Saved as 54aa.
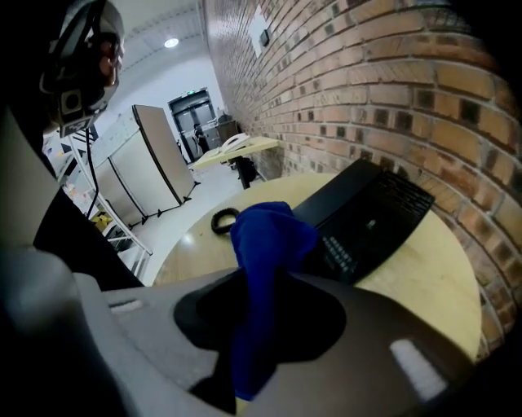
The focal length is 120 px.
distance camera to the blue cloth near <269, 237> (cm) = 11.1
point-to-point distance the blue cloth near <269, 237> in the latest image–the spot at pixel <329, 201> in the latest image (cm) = 9.2
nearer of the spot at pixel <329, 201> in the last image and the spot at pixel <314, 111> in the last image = spot at pixel <329, 201> in the last image
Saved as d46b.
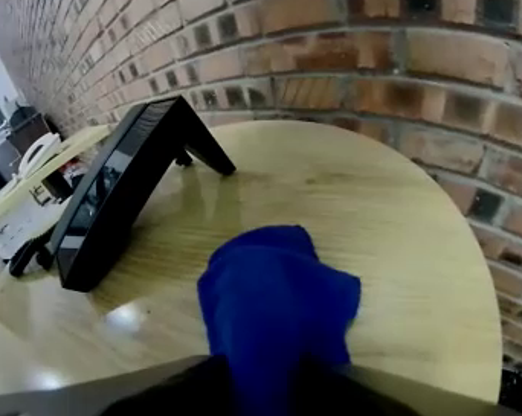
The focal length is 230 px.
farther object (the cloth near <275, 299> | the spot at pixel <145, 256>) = spot at pixel <145, 256>
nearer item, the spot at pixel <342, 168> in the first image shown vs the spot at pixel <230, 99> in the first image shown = spot at pixel <342, 168> in the first image shown
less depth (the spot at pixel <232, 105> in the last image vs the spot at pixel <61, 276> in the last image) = spot at pixel <61, 276> in the last image
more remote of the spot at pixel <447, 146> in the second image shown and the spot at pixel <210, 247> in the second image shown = spot at pixel <447, 146> in the second image shown
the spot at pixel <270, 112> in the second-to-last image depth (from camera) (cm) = 81.5
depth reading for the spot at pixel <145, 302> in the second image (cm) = 15.1
